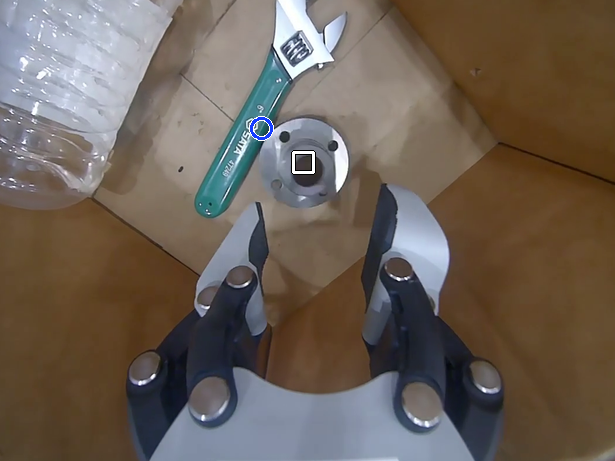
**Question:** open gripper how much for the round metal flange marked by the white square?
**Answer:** about 2.2 inches

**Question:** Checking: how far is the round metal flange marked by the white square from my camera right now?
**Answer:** about 6.5 inches

